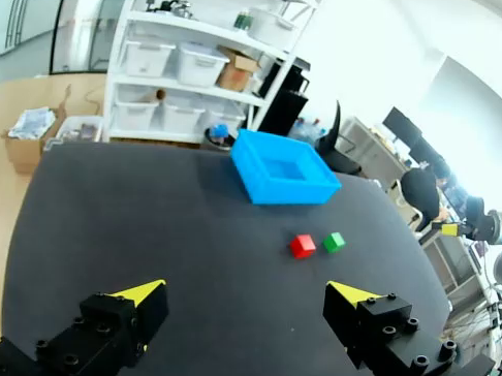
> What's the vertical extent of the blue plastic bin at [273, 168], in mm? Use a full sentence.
In this pose, the height of the blue plastic bin at [273, 168] is 68 mm.
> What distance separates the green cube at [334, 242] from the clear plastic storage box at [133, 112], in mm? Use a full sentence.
The 3D distance between the green cube at [334, 242] and the clear plastic storage box at [133, 112] comes to 1411 mm.
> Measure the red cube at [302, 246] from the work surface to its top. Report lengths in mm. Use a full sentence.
As it sits, the red cube at [302, 246] is 28 mm tall.
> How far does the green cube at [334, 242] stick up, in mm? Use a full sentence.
The green cube at [334, 242] stands 28 mm high.
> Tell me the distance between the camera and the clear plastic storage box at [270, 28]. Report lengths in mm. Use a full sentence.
The range from the camera to the clear plastic storage box at [270, 28] is 1058 mm.
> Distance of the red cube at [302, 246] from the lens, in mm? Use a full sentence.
The red cube at [302, 246] appears at a camera distance of 367 mm.
